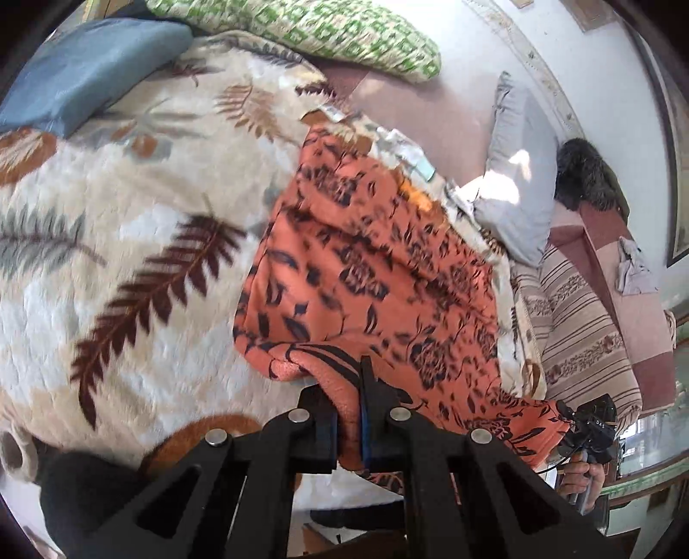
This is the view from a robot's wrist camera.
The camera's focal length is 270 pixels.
Q1. Does the camera see the spot at <369, 262> at a greater distance than the grey pillow at <520, 180>? Answer yes or no.
A1. No

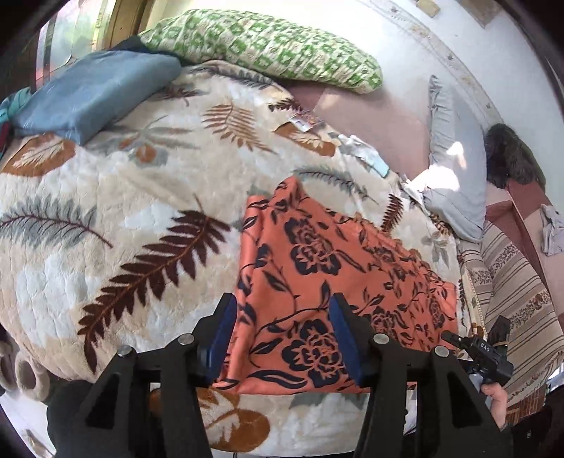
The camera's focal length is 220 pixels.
Q2. Does the camera see the spot at <423, 394> at a greater distance than the leaf-patterned blanket at <106, 218>? Answer yes or no.
A2. No

